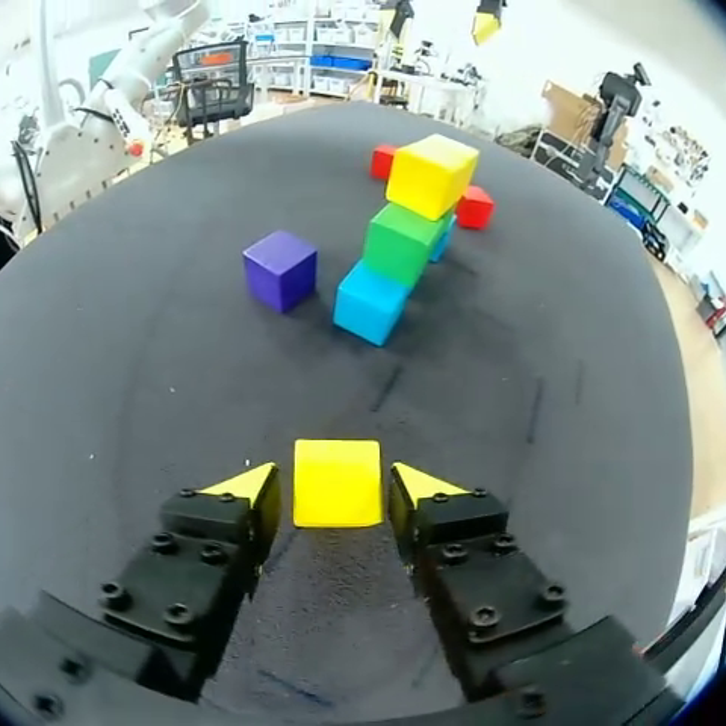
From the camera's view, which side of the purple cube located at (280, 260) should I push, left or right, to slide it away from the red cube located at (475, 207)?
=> Right
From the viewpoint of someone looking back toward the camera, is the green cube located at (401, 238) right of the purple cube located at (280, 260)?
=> No
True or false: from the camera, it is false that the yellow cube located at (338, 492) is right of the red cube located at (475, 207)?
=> True
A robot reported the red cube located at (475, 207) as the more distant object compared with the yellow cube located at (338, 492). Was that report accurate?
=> Yes
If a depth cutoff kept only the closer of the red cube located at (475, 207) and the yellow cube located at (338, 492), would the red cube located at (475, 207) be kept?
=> No
